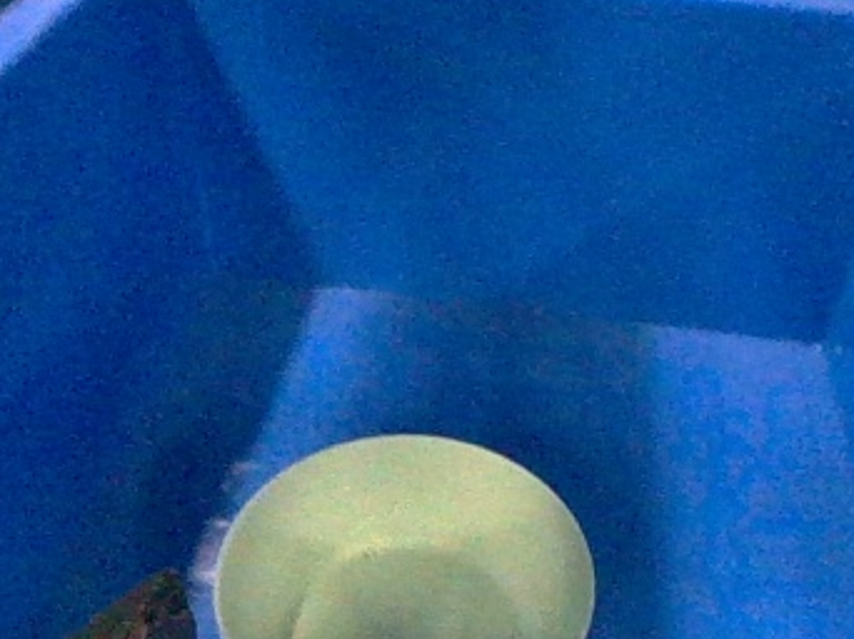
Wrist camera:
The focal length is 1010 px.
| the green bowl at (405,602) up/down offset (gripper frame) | 7.2 in down |
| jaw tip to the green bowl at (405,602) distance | 11.1 in |
